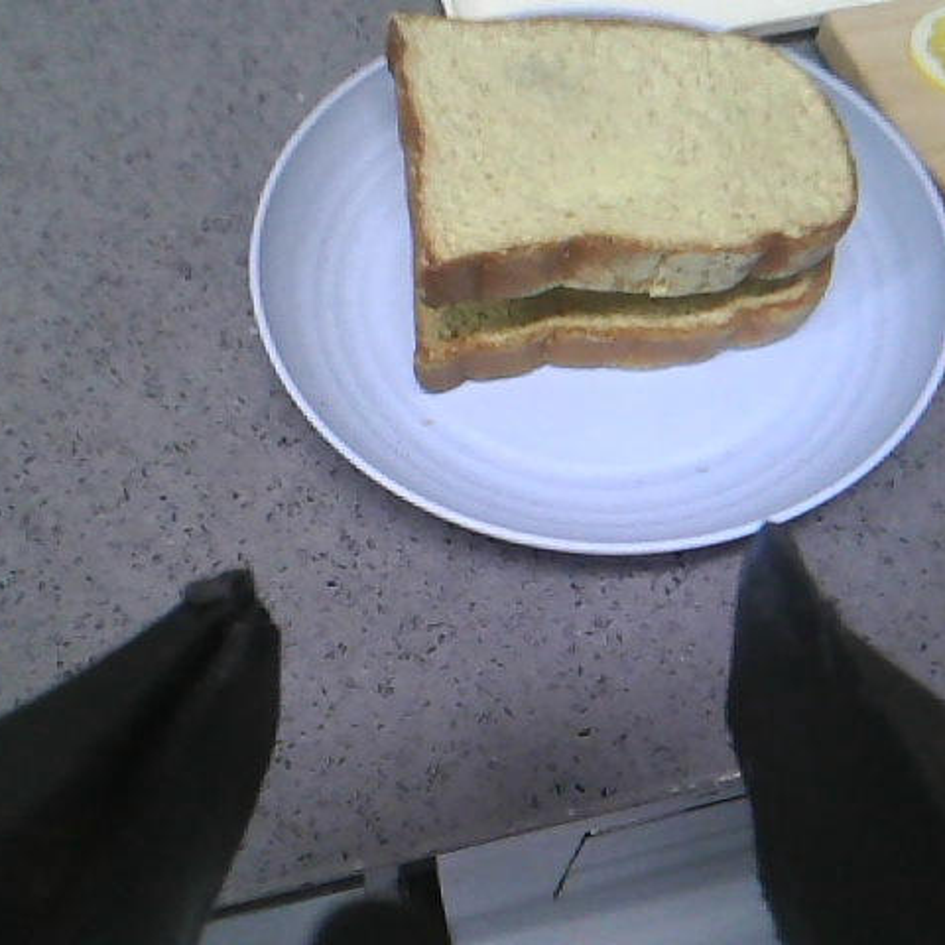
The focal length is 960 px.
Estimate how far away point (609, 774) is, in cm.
25.7
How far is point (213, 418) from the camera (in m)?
0.314
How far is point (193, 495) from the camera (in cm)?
29.9
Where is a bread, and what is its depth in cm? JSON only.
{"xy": [607, 156], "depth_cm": 28.9}
